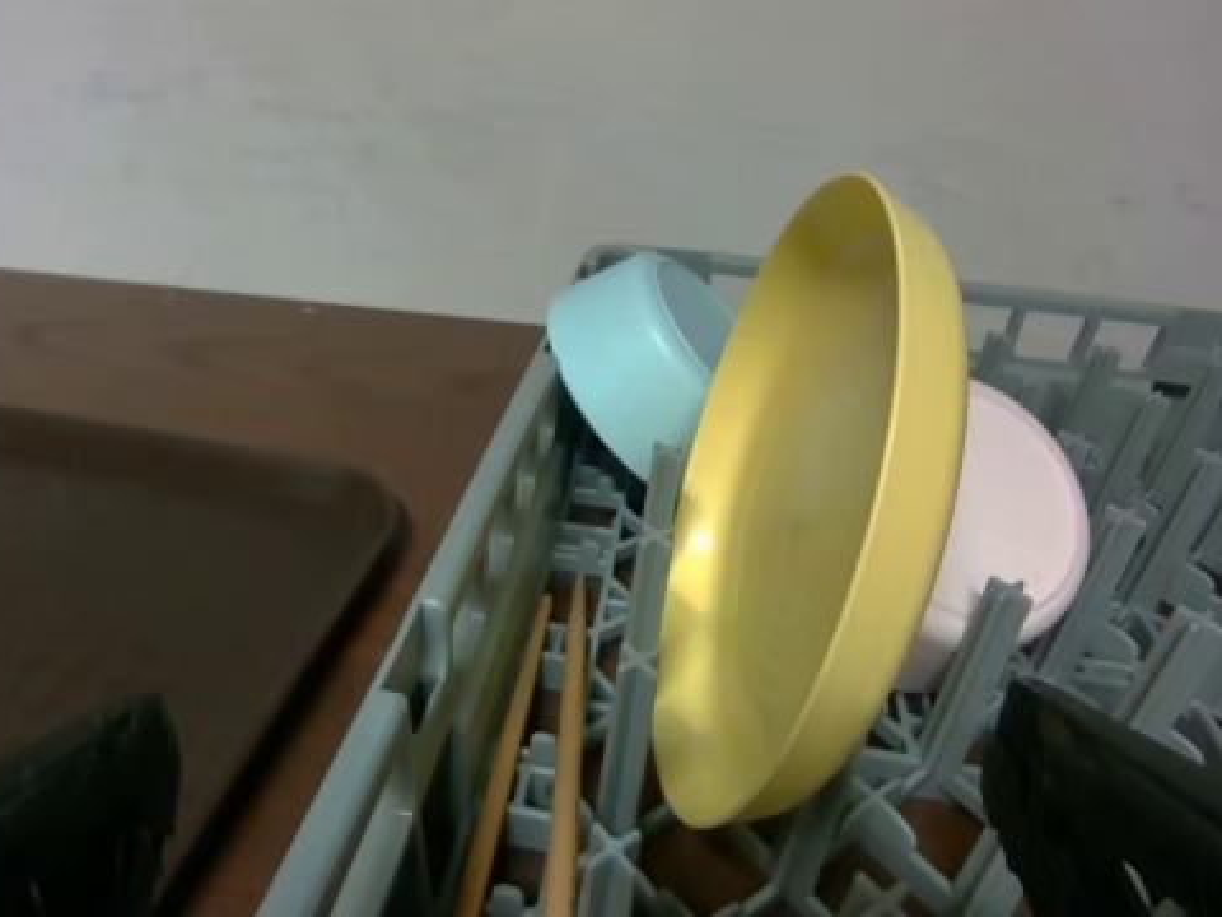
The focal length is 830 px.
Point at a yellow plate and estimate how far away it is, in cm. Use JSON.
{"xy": [815, 508], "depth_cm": 26.1}
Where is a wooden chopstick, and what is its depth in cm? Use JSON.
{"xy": [487, 829], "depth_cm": 24.9}
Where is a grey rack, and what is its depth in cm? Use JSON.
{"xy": [1218, 640], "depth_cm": 23.6}
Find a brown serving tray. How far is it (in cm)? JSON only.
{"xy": [34, 569], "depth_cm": 35.5}
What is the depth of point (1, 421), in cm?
44.8
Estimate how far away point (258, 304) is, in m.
0.621
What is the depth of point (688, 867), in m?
0.256
